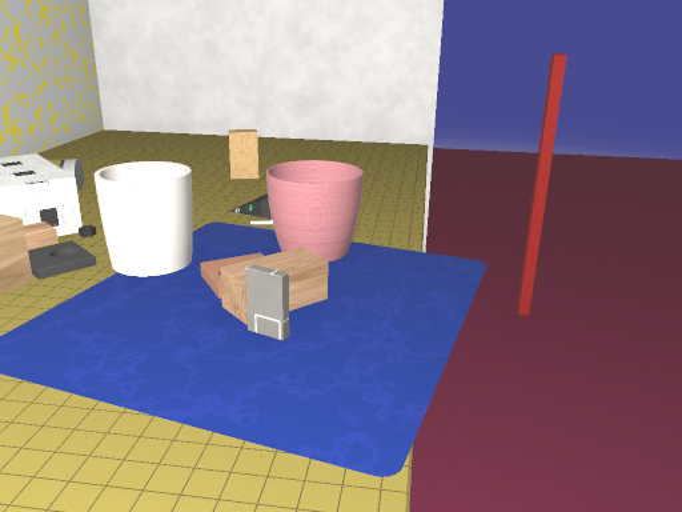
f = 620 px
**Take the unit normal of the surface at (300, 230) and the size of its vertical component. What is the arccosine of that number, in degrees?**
80 degrees

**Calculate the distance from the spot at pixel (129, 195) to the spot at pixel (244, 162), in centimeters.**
39.0 cm

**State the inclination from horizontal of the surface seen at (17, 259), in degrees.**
90 degrees

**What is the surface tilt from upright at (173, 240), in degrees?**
4 degrees

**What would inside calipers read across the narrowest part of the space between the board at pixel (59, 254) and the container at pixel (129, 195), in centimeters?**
1.4 cm

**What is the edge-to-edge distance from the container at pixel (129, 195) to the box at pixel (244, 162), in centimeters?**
29.0 cm

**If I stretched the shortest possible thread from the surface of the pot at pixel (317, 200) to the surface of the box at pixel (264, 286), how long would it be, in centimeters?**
13.3 cm

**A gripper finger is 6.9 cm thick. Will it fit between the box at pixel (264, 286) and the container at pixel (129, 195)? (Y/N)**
Y

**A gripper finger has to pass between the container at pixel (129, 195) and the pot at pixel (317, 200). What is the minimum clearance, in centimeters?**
7.5 cm

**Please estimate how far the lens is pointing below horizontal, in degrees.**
22 degrees

